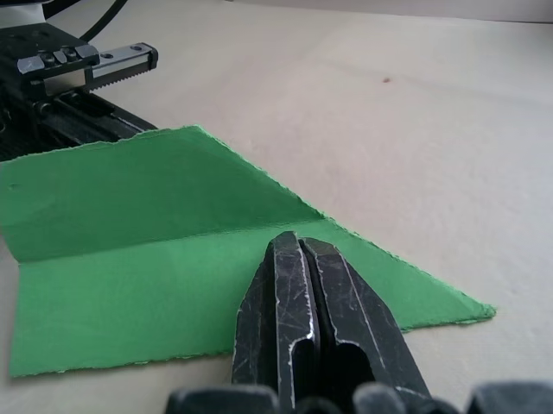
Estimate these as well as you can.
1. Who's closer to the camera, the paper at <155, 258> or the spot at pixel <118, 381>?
The spot at pixel <118, 381>.
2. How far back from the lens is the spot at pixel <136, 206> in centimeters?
12.3 cm.
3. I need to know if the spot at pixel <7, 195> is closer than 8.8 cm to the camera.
Nope.
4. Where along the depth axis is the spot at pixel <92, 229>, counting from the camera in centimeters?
12.4 cm.
